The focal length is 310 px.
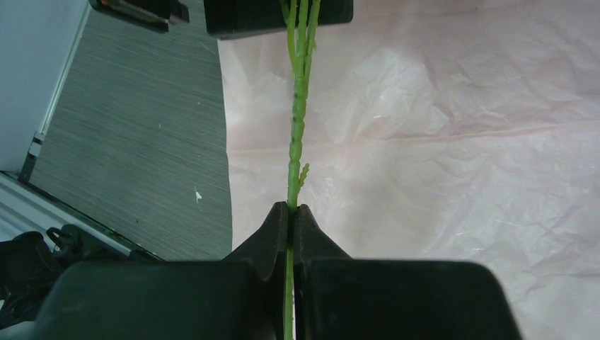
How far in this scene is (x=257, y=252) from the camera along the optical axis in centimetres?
8.6

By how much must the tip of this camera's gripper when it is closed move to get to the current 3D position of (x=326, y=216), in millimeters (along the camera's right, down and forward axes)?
(37, 30, 196)

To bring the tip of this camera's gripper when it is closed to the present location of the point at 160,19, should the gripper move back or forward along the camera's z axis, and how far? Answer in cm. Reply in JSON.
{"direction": "back", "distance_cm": 1.9}

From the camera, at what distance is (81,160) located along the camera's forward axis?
0.473 meters

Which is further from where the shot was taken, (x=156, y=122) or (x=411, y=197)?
(x=156, y=122)

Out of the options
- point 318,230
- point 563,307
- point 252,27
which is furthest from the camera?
point 563,307

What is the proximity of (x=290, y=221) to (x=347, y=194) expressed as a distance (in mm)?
228

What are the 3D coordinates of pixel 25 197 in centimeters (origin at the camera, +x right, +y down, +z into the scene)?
(-45.0, 3.9, 50.4)

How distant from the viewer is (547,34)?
296 mm

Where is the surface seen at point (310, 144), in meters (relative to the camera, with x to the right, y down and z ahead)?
(0.017, -0.034, 0.348)

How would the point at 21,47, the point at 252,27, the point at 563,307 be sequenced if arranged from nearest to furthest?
the point at 252,27 → the point at 563,307 → the point at 21,47

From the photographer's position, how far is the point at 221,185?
1.290 feet

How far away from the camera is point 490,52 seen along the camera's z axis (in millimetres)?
308

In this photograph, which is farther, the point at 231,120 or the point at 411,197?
the point at 231,120

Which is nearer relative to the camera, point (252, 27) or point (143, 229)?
point (252, 27)

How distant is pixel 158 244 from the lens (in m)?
0.415

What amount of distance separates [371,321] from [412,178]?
313 mm

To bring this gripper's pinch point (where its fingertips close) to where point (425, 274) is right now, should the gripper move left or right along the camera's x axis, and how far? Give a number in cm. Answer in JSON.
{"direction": "right", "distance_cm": 1.7}

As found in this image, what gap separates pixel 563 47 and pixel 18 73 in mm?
755

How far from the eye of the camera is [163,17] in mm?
130

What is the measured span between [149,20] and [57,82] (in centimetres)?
51.4

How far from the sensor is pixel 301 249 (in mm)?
88

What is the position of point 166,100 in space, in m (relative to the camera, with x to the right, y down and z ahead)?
(-0.184, -0.105, 0.433)

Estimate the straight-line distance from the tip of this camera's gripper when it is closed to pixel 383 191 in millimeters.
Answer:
204

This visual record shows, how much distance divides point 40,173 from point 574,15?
733 millimetres

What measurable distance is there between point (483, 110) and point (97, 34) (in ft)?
1.851

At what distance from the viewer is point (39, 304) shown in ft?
1.038
